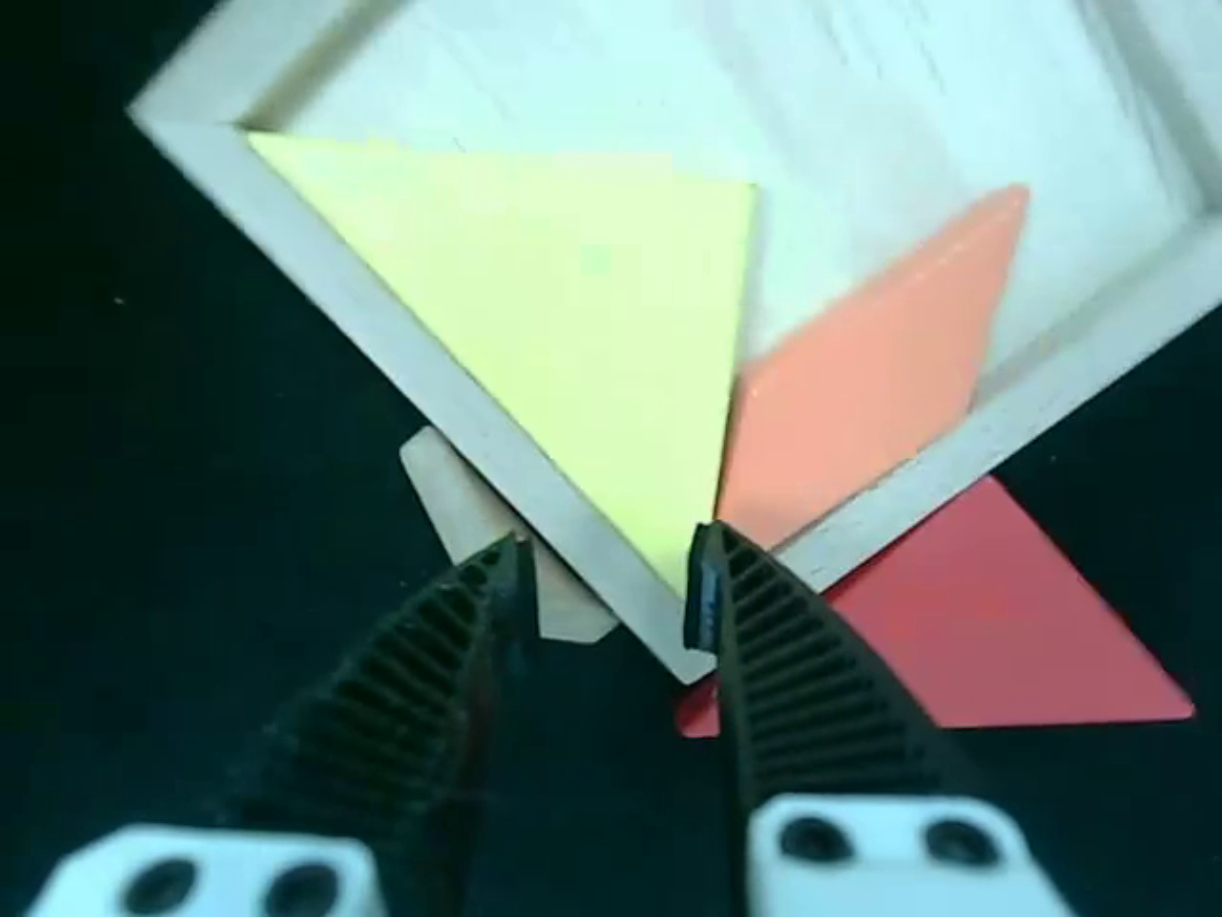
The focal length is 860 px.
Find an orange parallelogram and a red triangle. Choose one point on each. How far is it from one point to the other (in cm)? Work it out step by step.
Orange parallelogram: at (871, 375), depth ≈ 13.7 cm
Red triangle: at (976, 631), depth ≈ 15.2 cm
Gap across the image ≈ 4.9 cm
Depth gap = 15.2 - 13.7 = 1.5 cm
Total distance = sqrt(gap across the image^2 + depth gap^2) = sqrt(4.9^2 + 1.5^2) = 5.1 cm
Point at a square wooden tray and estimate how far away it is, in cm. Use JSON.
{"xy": [356, 285], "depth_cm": 12.7}
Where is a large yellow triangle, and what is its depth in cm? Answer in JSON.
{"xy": [573, 306], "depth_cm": 13.1}
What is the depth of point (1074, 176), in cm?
13.4
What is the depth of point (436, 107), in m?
0.125
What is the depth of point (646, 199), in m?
0.127
